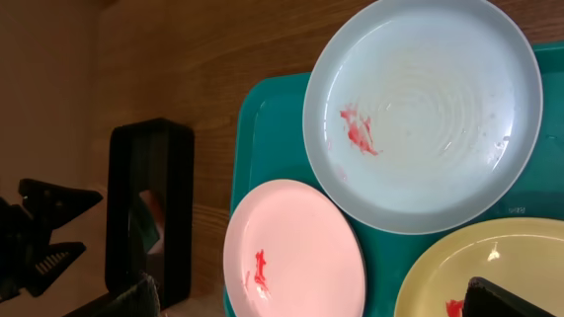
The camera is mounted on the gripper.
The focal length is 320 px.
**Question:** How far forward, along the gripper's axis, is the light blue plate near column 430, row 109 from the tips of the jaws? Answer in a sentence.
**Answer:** Measured along the approach axis, the fingertips are short of the light blue plate near column 430, row 109 by 18.2 cm.

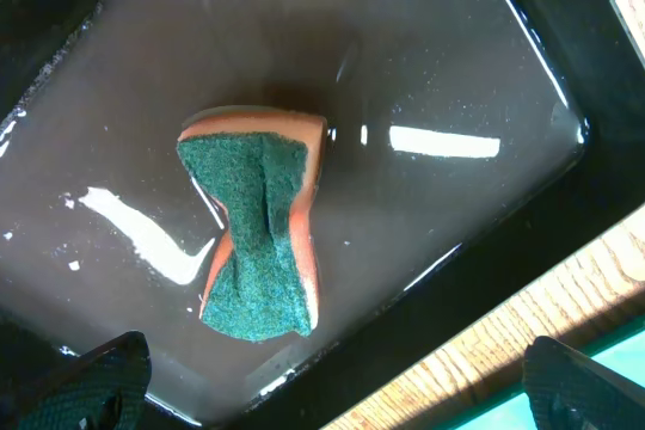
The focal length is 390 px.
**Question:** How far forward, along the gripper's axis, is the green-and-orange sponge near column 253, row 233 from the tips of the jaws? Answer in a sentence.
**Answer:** Measured along the approach axis, the fingertips are short of the green-and-orange sponge near column 253, row 233 by 5.5 cm.

